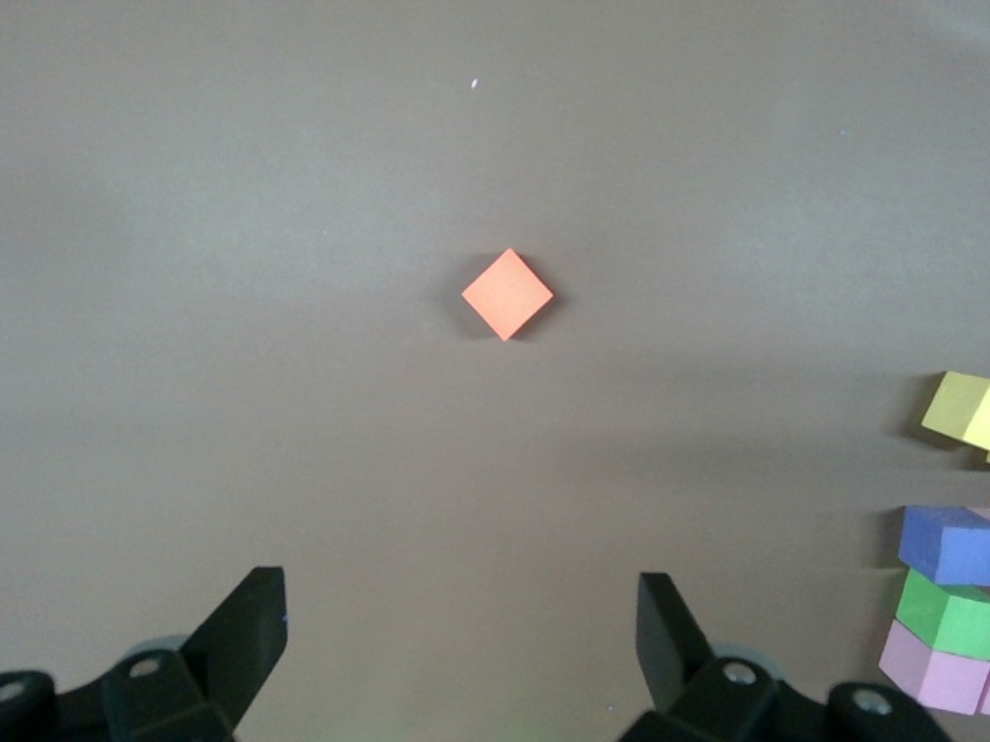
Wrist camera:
Operator: remaining gripper advance to the orange block? Use millimetres.
Robot: 399 mm
Operator: Give the lateral move that would center the gripper on the orange block. Use millimetres.
Robot: 16 mm right
Operator: Give the vertical distance between the gripper's pointing direction and the orange block in the hand-mounted camera view. Use millimetres.
Robot: 104 mm up
